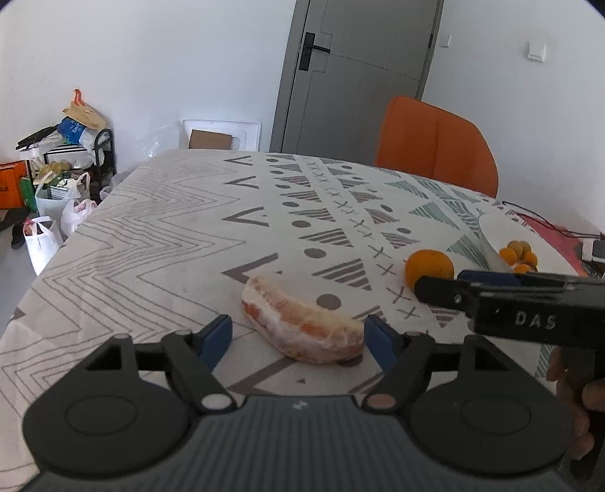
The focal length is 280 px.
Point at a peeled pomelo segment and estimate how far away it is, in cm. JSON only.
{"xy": [303, 326], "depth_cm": 14.7}
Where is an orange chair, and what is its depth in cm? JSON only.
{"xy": [435, 144], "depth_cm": 73.5}
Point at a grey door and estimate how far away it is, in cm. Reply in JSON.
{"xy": [359, 72], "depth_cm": 134.6}
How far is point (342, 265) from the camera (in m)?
0.22
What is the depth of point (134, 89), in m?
1.18
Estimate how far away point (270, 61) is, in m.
1.26
